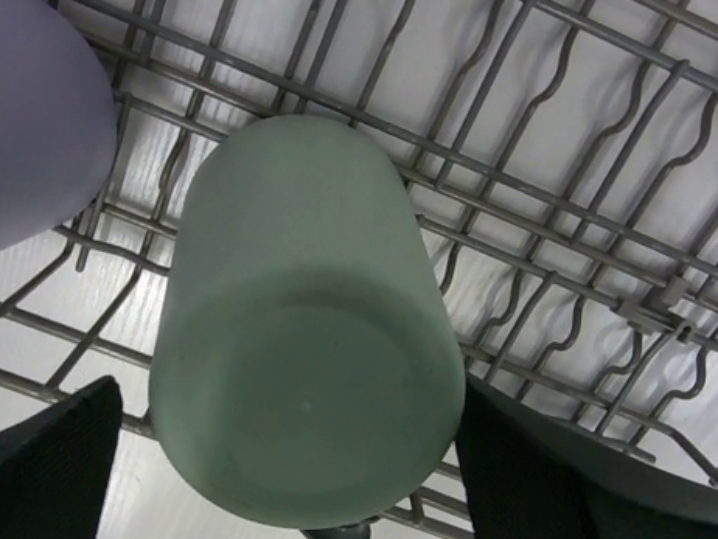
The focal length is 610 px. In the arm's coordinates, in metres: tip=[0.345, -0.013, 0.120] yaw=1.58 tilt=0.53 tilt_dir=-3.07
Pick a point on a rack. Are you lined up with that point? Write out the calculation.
Rack: at (684, 297)
Going straight down, the gripper lands at: (280, 388)
Gap right in the image ≈ 0.159 m
Gap up in the image ≈ -0.010 m (as if seen from straight overhead; perspective puts the point's pixel above the landing spot)
Image right, in the arm's axes = (cos(yaw), sin(yaw)) = (cos(1.58), sin(1.58)) = (-0.009, 1.000)
Image up, in the arm's axes = (-sin(yaw), cos(yaw)) = (-1.000, -0.009)
Move = gap right × image right + gap up × image up = 0.159 × (-0.009, 1.000) + (-0.010) × (-1.000, -0.009) = (0.009, 0.159) m
Goal = tip + move = (0.345, -0.013) + (0.009, 0.159) = (0.354, 0.146) m
Length of the move = √(0.009² + 0.159²) = 0.159 m
Lined up (within 0.02 m)? 0.159 ≥ 0.02, so no
